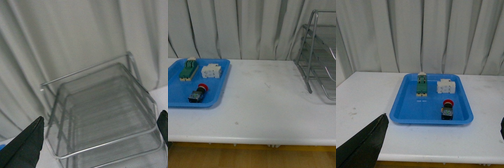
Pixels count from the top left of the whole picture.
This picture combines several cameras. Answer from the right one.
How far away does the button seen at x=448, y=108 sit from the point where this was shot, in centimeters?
45.1 cm
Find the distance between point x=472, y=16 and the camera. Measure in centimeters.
58.7 cm
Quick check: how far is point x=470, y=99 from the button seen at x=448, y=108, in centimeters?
15.0 cm
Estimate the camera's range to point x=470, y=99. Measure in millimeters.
552 mm
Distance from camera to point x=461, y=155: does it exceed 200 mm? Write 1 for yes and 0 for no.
1
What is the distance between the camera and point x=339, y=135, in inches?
16.5 in
